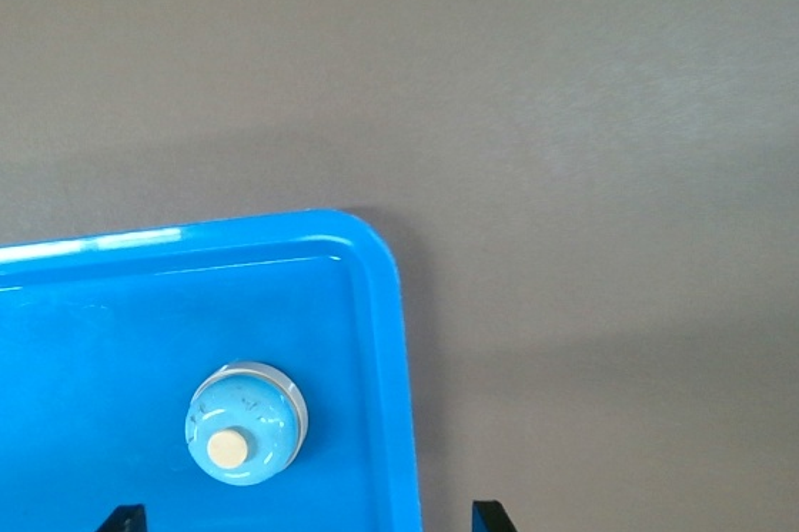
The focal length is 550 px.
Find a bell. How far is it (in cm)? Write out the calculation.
Position in the image: (246, 422)
Endpoints: (201, 468), (290, 379)
Size in the image = sqrt((290 - 201)**2 + (468 - 379)**2) = 126 px
Physical size ~ 6.3 cm
Depth = focal length * physical size / size in the image = 550 * 6.3 / 126 = 27.5 cm
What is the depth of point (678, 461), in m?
0.29
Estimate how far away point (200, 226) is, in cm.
25.9
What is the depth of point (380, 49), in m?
0.27
